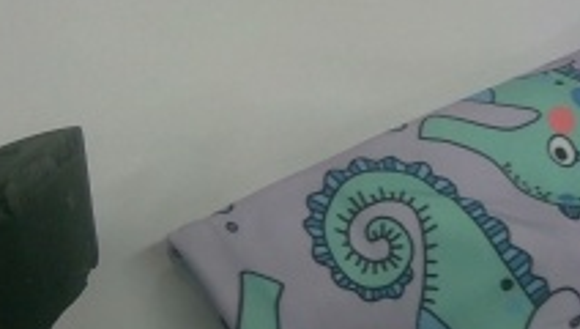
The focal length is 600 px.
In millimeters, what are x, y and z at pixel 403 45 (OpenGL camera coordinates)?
(38, 39, -192)

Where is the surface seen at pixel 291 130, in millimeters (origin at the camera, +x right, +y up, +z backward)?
(1, 10, -169)

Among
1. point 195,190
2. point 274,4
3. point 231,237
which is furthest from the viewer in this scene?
point 274,4

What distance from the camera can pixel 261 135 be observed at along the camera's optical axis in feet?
0.55

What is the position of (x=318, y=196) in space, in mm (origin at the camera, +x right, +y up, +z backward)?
(7, -8, -147)

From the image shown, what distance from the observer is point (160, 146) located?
161mm

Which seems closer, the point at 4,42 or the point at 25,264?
the point at 25,264

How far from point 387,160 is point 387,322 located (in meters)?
0.04

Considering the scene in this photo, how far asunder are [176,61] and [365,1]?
0.07 meters

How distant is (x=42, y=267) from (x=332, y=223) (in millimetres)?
78

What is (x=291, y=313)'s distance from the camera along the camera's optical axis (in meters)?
0.12

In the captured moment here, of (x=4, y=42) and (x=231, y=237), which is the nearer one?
(x=231, y=237)

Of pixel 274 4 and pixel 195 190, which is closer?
pixel 195 190

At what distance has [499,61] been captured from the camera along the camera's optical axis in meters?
0.19

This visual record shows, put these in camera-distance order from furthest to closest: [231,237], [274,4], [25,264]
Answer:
[274,4], [231,237], [25,264]

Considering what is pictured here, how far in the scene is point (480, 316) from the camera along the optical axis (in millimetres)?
137

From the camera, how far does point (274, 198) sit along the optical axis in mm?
146

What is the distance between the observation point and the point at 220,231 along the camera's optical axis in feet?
0.44

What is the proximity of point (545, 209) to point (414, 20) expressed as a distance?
82mm

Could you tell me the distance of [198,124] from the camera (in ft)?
0.55

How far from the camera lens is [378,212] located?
0.14 metres

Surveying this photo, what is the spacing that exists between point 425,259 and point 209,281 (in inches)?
2.03

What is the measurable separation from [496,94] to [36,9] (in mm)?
140
